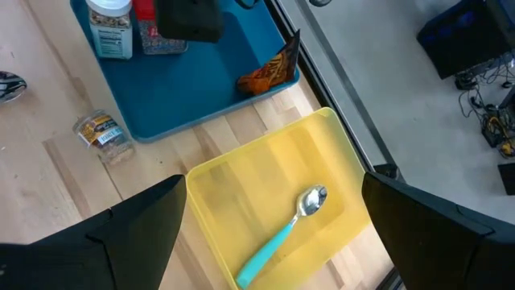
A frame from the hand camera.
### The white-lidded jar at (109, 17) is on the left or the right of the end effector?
left

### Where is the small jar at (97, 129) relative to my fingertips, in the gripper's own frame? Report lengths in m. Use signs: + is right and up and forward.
(-0.187, -0.031, 0.180)

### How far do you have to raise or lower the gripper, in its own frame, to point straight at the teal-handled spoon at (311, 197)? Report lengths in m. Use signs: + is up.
-0.169

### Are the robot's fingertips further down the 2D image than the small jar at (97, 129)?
yes

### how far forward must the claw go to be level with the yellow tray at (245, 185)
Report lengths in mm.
247

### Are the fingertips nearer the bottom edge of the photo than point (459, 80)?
yes

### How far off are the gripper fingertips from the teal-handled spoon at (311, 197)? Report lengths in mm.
320

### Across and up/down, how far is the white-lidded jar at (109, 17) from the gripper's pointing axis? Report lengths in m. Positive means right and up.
(-0.167, 0.084)

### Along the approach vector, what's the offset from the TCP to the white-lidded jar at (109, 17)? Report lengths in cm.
21.0

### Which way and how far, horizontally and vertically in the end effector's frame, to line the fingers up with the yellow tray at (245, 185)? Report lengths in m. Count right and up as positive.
(-0.027, -0.140)

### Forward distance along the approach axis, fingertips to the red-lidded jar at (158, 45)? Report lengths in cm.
27.9

